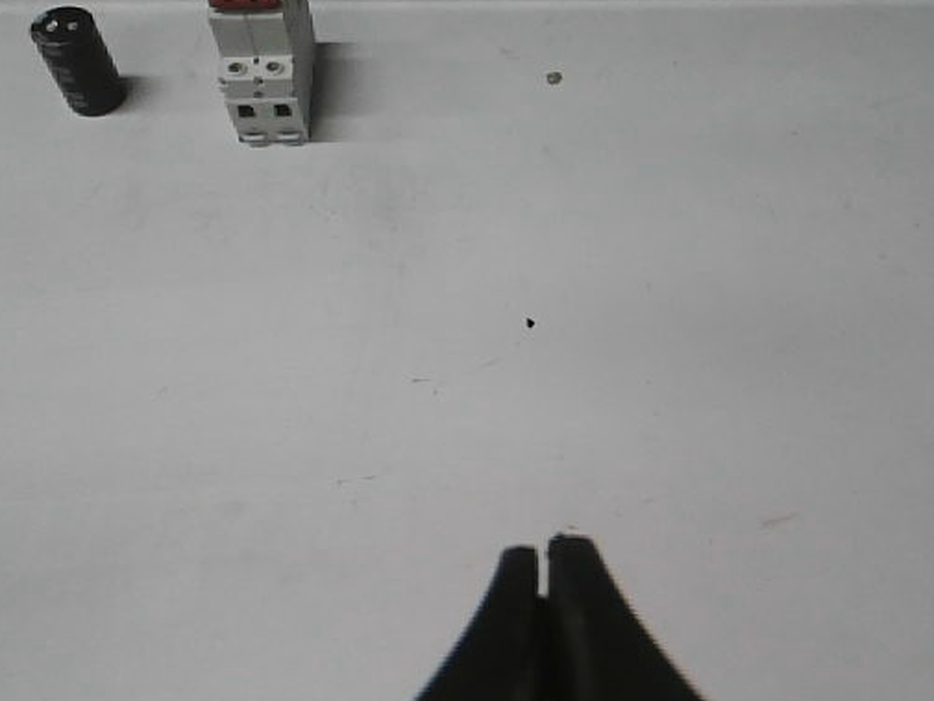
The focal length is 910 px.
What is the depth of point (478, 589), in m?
0.347
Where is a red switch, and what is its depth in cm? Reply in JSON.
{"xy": [263, 49], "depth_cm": 44.0}
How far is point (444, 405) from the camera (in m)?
0.390
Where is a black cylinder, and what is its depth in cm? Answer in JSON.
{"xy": [76, 61], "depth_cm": 45.0}
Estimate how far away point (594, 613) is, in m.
0.093
